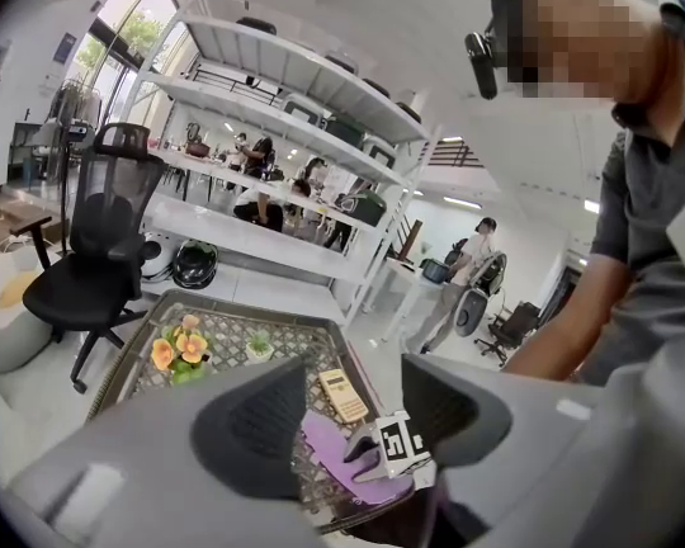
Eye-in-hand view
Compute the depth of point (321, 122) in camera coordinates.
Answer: 44.4 inches
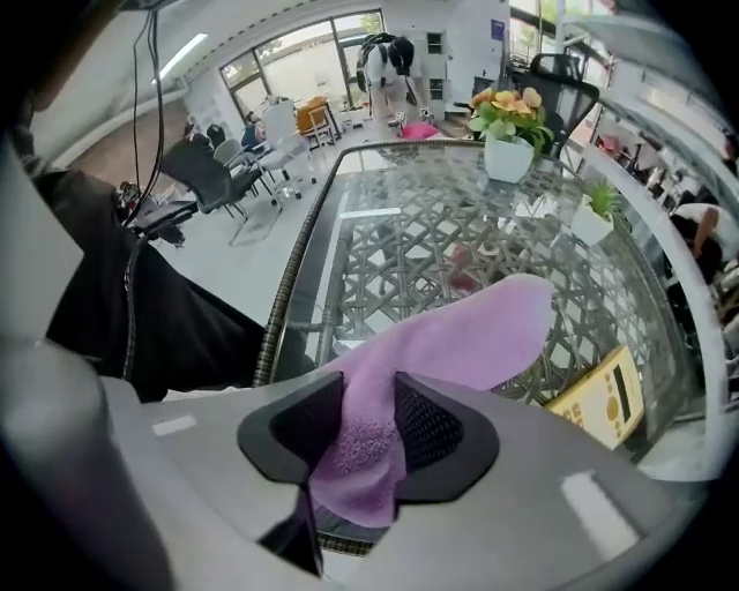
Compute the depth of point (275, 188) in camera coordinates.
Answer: 69.3 inches
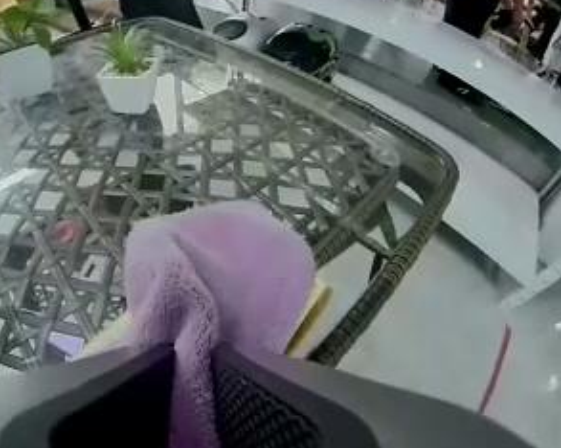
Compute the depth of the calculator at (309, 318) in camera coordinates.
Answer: 6.3 inches
